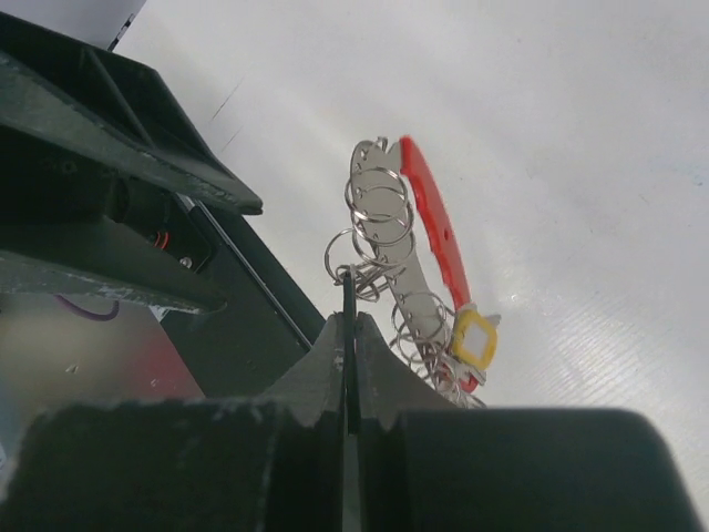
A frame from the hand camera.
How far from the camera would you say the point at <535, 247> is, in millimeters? Around 360 millimeters.
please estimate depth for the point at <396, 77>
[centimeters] It's 41.7 centimeters away.
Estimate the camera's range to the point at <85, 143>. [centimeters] About 12.5 centimeters.
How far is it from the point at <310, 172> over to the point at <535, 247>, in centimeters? ~23.0 centimeters
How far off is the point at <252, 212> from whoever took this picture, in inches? I'd estimate 5.7 inches.
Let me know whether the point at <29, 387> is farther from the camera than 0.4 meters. yes
